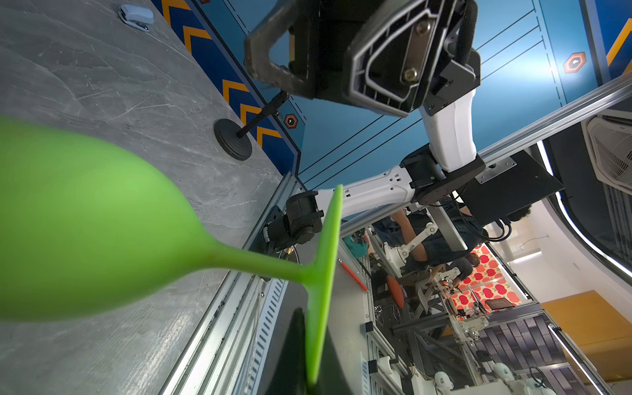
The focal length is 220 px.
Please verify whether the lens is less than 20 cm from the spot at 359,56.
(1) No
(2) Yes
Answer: (2) Yes
